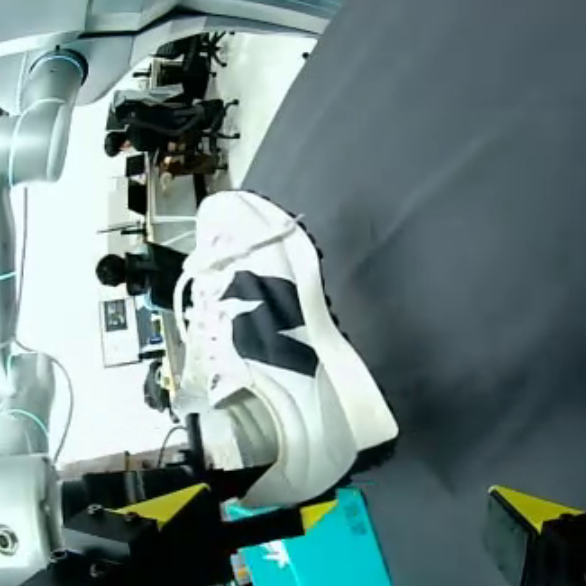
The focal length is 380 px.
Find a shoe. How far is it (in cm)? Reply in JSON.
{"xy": [267, 345], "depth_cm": 26.3}
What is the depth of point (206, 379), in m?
0.271
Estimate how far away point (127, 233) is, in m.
2.963
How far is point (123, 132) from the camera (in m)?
2.776
